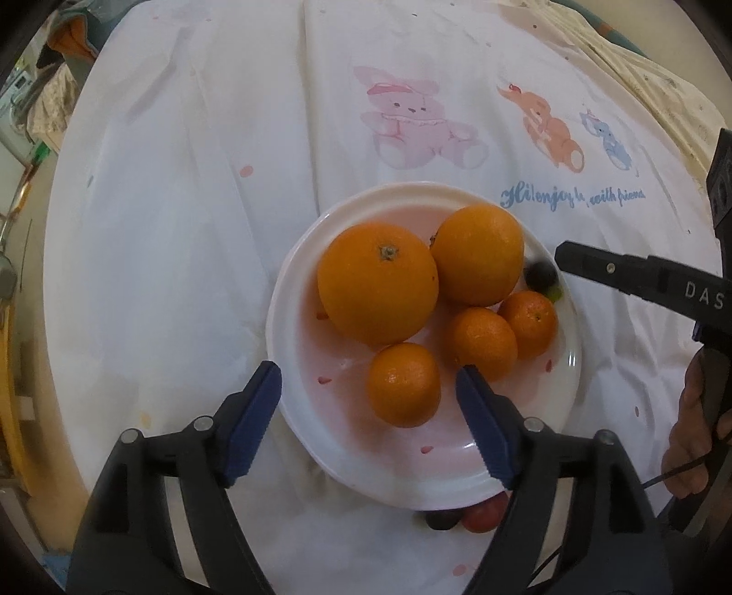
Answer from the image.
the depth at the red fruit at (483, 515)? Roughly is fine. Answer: 5 inches.
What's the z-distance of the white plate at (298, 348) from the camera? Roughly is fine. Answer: 5 inches.
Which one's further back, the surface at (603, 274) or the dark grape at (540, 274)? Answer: The dark grape at (540, 274).
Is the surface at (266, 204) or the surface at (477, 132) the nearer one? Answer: The surface at (266, 204).
